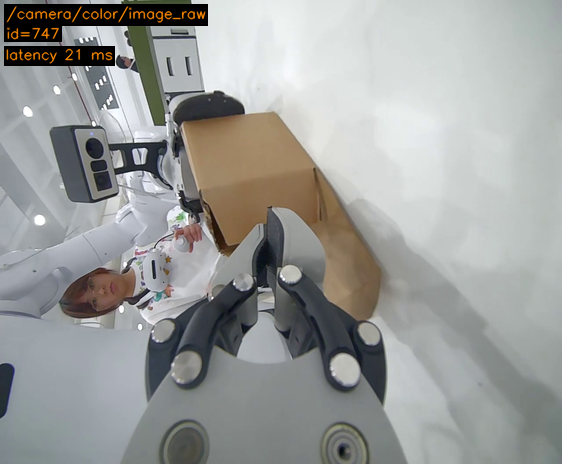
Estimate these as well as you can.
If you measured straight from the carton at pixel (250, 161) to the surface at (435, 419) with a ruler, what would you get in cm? 18.4 centimeters
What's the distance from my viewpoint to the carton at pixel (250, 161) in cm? Roughly 14.2 centimeters.
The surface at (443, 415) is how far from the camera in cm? Maybe 9.1 centimeters.
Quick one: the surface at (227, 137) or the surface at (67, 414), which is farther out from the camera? The surface at (67, 414), it's more distant.
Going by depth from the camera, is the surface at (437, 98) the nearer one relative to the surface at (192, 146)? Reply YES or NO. YES.
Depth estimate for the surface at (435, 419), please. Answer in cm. About 9.6 centimeters.
